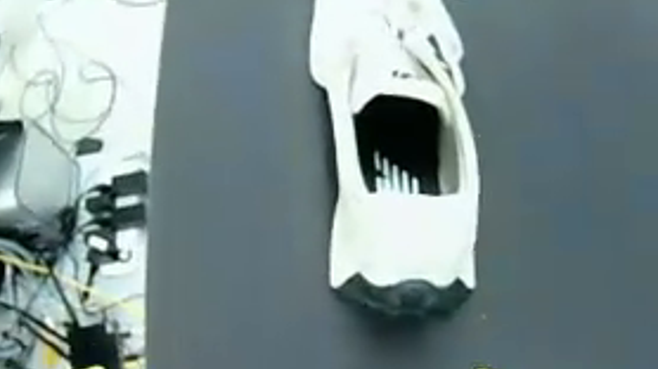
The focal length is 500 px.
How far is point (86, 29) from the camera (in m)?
1.577
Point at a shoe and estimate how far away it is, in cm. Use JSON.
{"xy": [386, 46], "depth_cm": 28.2}
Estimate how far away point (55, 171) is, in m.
1.081
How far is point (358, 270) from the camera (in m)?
0.278
